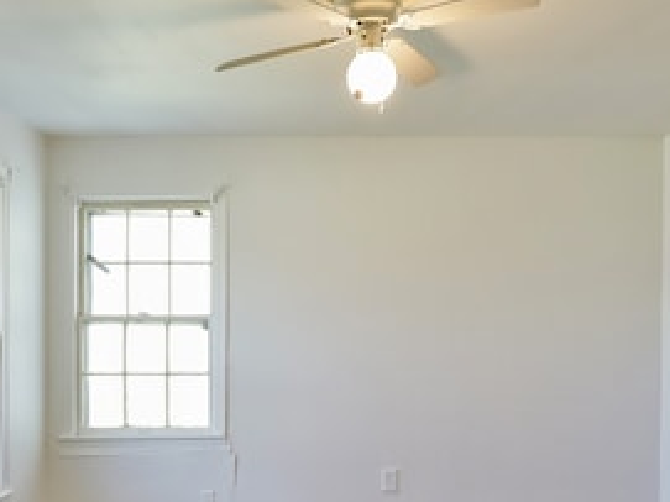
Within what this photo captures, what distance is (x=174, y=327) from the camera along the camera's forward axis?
4.08 meters

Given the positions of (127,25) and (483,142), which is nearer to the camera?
(127,25)

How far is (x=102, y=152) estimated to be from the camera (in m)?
4.15

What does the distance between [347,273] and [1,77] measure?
193cm

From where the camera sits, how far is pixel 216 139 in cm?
412

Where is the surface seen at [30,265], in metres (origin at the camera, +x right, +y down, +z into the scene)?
(-1.63, 0.10, 3.90)

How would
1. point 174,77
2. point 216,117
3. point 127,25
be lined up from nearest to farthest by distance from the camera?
point 127,25, point 174,77, point 216,117

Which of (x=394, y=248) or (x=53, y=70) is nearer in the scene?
(x=53, y=70)

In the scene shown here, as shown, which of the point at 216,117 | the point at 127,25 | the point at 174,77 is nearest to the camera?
the point at 127,25

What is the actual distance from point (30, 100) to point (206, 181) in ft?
3.26

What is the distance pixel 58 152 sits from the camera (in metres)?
4.15

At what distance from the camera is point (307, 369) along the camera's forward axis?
401 centimetres

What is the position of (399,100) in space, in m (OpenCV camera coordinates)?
(0.31, -0.69, 3.45)

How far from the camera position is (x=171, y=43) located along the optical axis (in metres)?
2.77

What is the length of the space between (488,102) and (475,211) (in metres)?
0.80

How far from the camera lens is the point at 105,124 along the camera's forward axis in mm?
3895

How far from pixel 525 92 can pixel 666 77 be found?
23.3 inches

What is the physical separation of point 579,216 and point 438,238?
2.68 ft

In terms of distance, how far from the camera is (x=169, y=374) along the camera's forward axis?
4.06 meters

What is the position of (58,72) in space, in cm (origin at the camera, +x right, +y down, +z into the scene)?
(-115, -73, 311)

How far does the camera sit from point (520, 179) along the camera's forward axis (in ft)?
13.5

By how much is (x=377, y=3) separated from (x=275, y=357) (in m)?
2.32

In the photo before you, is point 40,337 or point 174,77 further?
point 40,337
